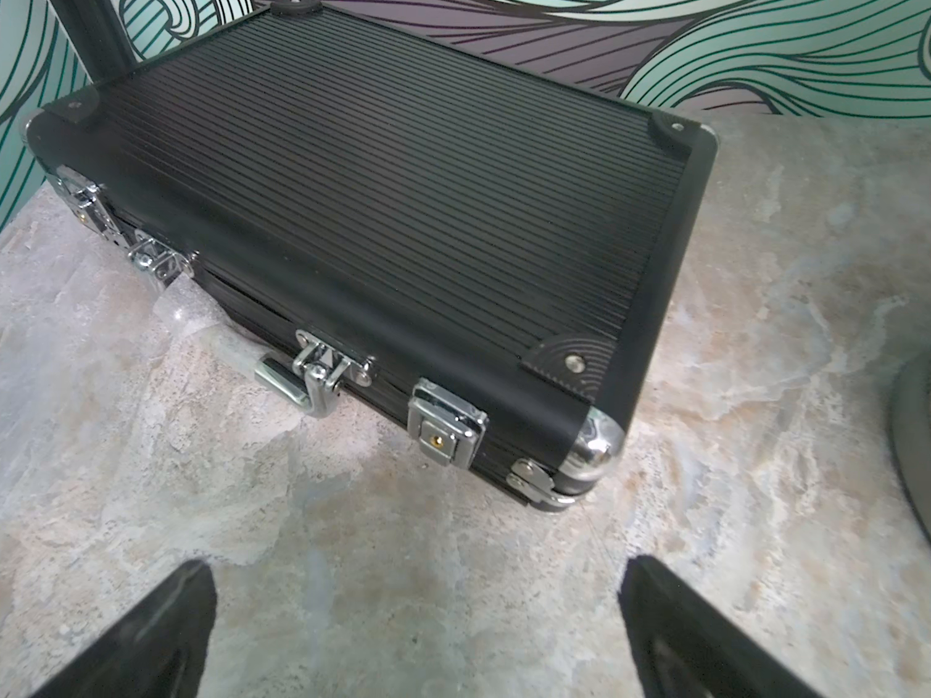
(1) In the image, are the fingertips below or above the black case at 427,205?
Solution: Below.
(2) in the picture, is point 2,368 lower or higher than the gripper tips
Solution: Higher.
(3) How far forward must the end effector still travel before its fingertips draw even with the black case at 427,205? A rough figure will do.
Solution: 12 centimetres.
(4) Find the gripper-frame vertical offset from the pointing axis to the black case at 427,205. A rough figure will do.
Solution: Up 5 centimetres.
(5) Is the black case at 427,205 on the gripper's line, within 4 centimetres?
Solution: No.
